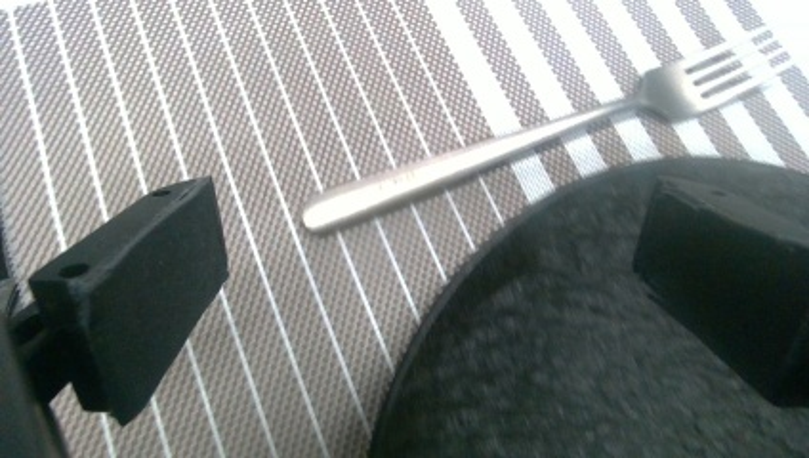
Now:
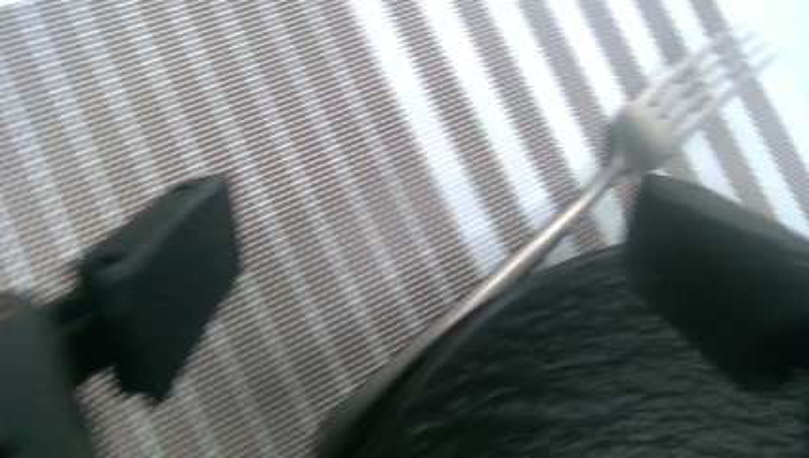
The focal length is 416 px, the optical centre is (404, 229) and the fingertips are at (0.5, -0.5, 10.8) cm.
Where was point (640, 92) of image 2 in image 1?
[673, 61]
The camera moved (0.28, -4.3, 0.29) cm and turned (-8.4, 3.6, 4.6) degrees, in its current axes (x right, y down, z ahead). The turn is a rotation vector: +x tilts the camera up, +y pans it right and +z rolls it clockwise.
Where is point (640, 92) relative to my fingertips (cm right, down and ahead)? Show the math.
In image 1: (673, 61)
Lens distortion: small
With the camera's turn undone = (673, 61) rotated by (8.4, -3.6, -4.6) degrees = (639, -28)
Shift in y = -28 - 92 = -120 px
Pixels from centre = -28 - 229 = -257 px
Depth = (focal length * move down - pixels from centre * move ahead) / shift = (416 * (-4.3) - (-257) * 0.29) / (-120) = (-1788.8 - (-74.53)) / (-120) = -1714.27 / (-120) = 14.3 cm
Right of the camera = (x - centre x) * depth / focal length = (640 - 404) * 14.3 / 416 = 8.1 cm
Down from the camera = (y - centre y) * depth / focal length = (92 - 229) * 14.3 / 416 = -4.7 cm
Offset = (right, down, depth) - fingertips = (8.1, -4.7, 14.3) - (0.5, -0.5, 10.8) = (7.6, -4.2, 3.5) cm
Between the fingers? no
